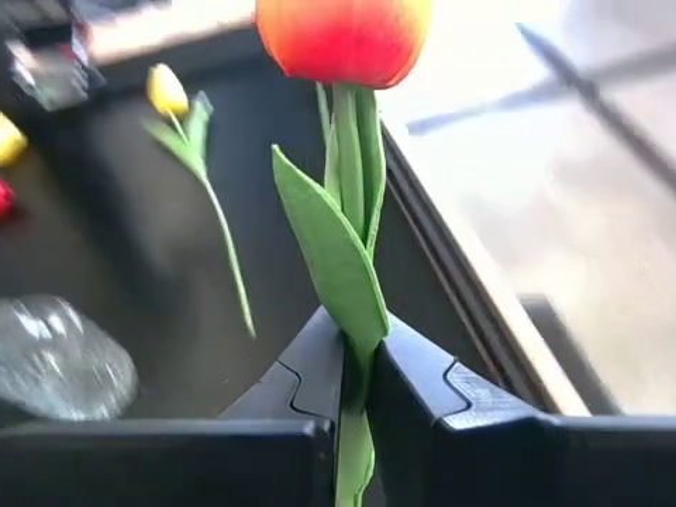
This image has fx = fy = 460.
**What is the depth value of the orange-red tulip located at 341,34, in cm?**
Somewhere near 8.5 centimetres.

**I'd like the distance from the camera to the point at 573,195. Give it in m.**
1.512 metres from the camera.

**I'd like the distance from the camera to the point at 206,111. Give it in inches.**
21.7 inches.

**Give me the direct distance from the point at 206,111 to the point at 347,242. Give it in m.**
I get 0.519 metres.

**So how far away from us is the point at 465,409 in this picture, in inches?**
Depth: 2.4 inches.

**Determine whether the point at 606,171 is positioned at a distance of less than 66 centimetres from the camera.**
no

